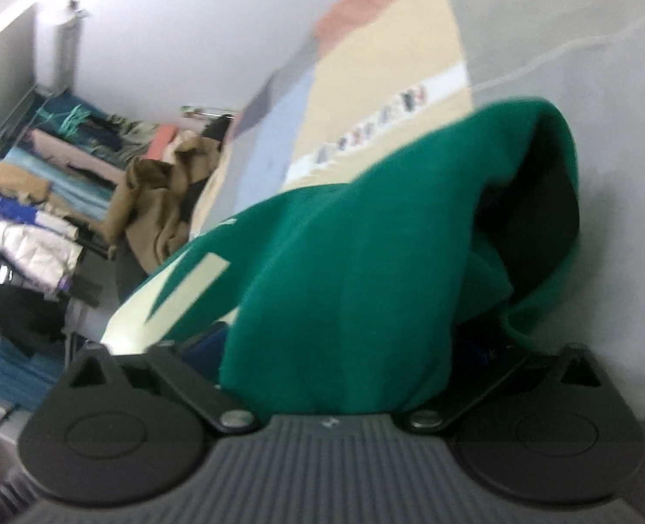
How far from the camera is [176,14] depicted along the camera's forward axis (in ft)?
3.935

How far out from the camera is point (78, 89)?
166.0cm

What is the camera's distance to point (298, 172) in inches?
13.30

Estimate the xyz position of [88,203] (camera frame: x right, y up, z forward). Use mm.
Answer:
(-1345, 323, 1457)

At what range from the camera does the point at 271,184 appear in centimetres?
38.4

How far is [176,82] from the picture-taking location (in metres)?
1.660

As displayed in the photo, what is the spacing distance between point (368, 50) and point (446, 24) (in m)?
0.118

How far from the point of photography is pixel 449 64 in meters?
0.190

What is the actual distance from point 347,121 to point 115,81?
90.15 inches

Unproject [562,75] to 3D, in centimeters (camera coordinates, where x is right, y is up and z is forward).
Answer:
(12.7, 9.8, 11.1)

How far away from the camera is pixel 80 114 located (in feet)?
4.708

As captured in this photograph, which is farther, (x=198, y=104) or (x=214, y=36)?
(x=198, y=104)

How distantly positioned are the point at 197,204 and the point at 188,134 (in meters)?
1.526

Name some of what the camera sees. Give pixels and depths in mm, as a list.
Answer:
- brown jacket [167,198]: 697 mm

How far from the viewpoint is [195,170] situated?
0.727 m

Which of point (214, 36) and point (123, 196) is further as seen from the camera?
point (214, 36)

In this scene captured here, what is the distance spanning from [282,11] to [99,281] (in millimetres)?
1980

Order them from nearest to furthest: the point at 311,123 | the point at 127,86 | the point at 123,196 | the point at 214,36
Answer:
the point at 311,123, the point at 123,196, the point at 214,36, the point at 127,86
